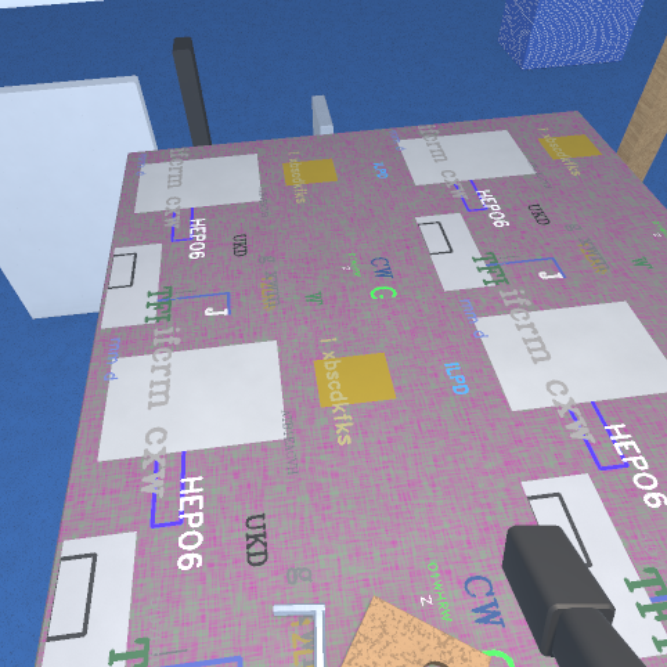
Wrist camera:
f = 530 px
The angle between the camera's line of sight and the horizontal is 46°.
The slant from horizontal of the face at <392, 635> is 0°.
